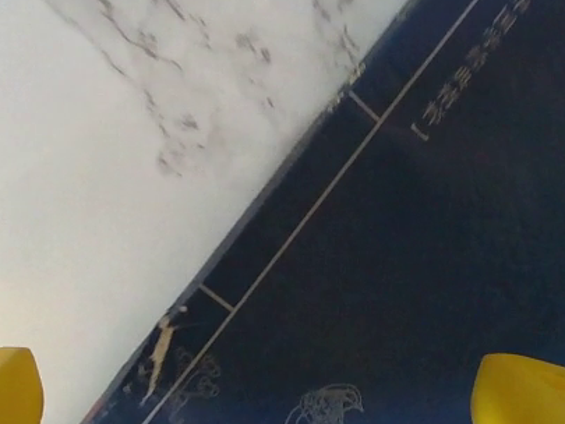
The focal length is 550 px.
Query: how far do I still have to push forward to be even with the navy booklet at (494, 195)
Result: 3.4 cm.
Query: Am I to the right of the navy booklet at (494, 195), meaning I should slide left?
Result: no
